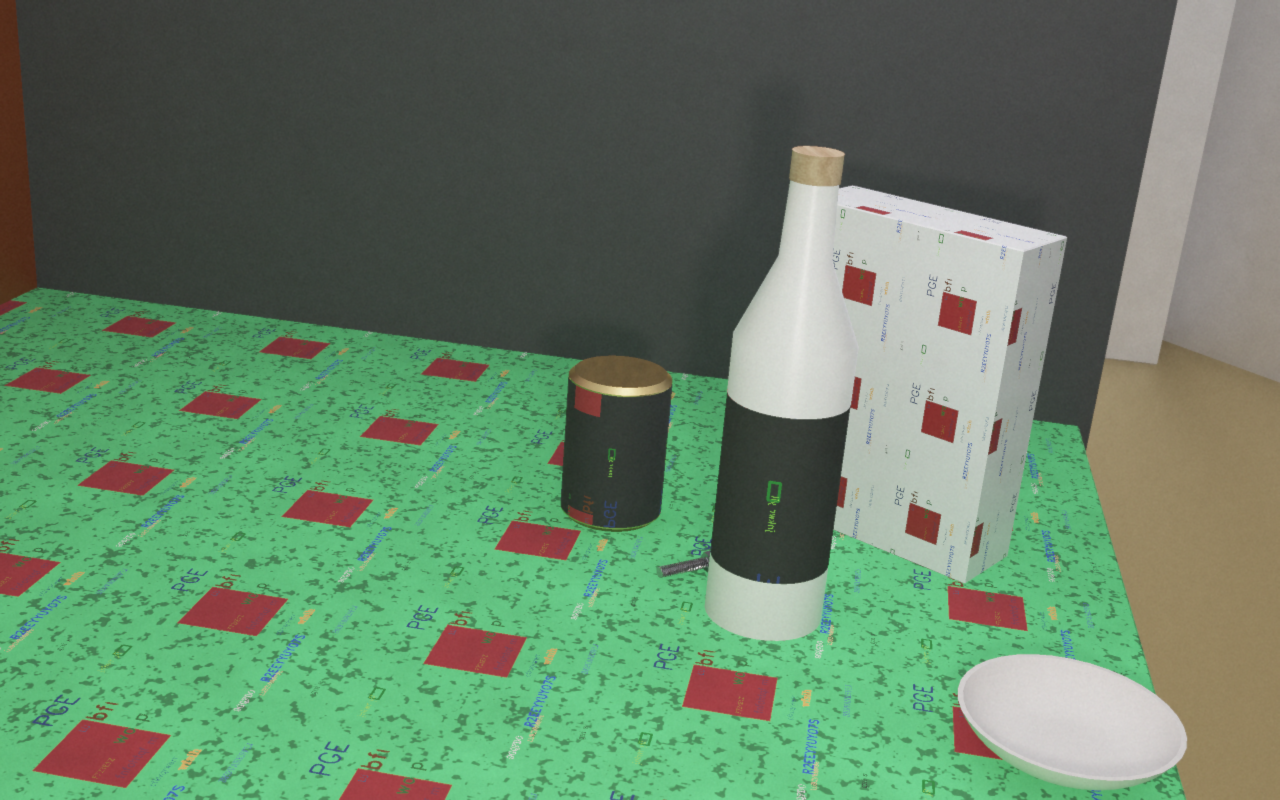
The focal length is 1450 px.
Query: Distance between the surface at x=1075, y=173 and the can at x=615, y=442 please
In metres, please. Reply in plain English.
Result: The actual distance between the surface at x=1075, y=173 and the can at x=615, y=442 is close to 0.501 m.
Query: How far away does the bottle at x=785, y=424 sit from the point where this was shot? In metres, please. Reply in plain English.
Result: In this image, the depth of the bottle at x=785, y=424 is roughly 0.853 m.
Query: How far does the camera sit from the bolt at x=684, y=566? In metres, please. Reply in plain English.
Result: The z-distance from the camera to the bolt at x=684, y=566 is 0.972 m.
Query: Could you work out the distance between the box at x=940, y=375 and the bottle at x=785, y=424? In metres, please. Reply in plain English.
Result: Straight-line distance, the box at x=940, y=375 to the bottle at x=785, y=424: 0.169 m.
